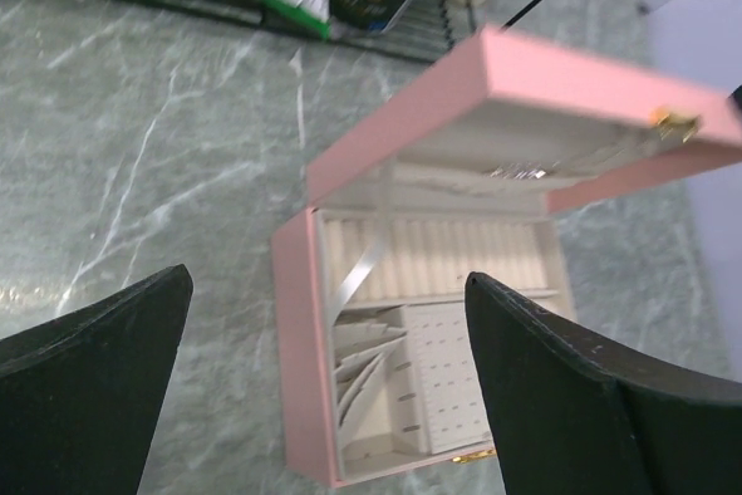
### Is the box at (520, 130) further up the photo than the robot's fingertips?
yes

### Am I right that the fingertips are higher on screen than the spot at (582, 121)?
no

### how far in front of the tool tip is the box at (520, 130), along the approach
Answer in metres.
around 0.095 meters

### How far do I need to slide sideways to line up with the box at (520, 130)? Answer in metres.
right by 0.085 meters

